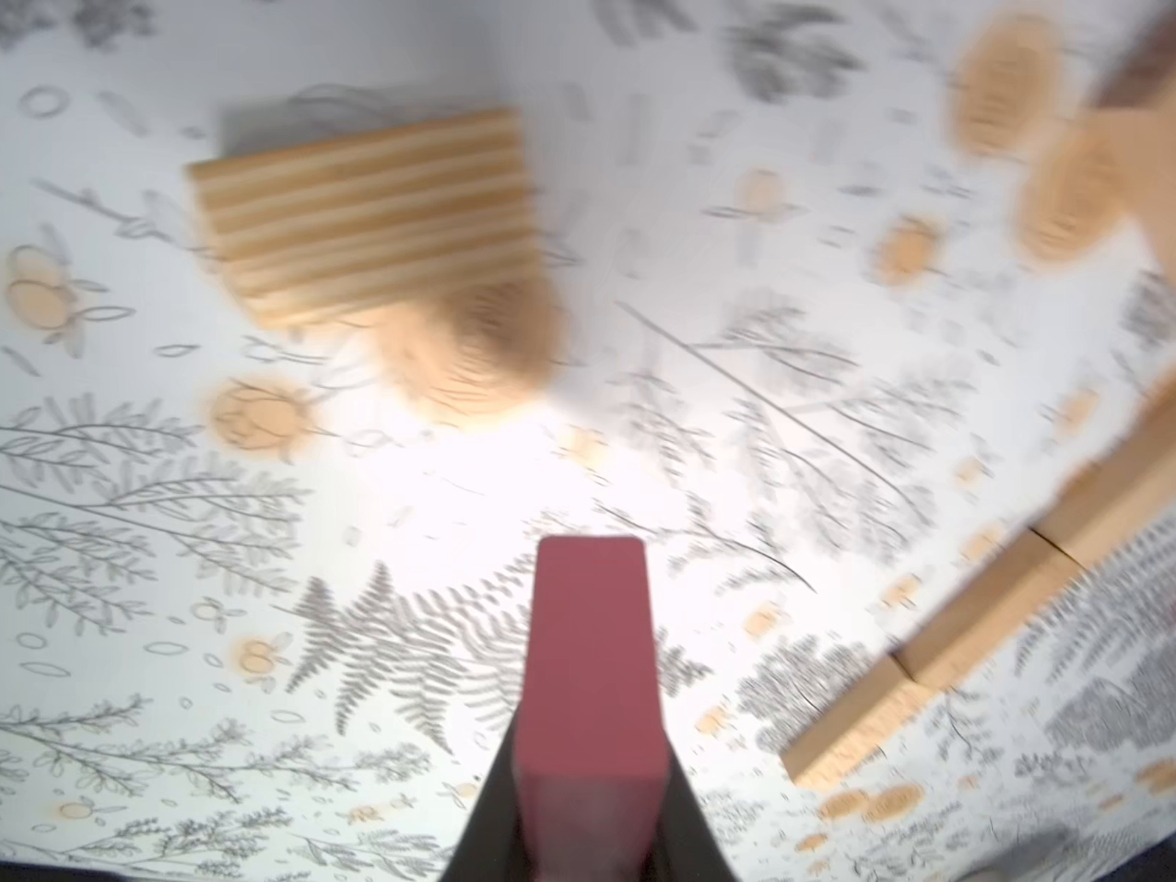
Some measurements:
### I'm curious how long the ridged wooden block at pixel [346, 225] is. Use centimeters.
6.1 centimeters

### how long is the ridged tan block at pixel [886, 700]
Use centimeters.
7.3 centimeters

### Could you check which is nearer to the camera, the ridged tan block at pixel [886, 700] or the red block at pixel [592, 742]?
the red block

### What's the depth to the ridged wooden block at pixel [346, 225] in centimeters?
9.5 centimeters

